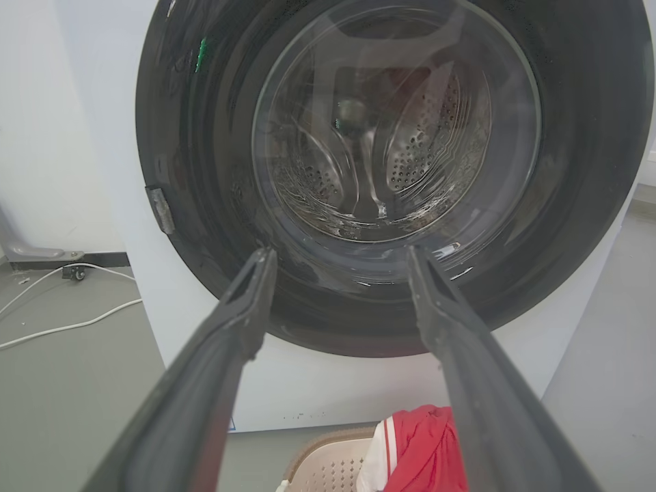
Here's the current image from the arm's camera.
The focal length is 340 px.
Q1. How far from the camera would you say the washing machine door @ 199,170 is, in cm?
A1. Approximately 32.7 centimeters.

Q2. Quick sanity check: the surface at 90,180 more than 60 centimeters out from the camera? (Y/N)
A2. Y

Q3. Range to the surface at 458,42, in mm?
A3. About 310 millimeters from the camera.

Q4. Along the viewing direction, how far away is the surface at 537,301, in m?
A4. Estimated at 0.399 meters.

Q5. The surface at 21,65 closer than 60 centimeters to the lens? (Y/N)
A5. N

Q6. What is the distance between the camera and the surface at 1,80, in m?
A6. About 0.807 meters.

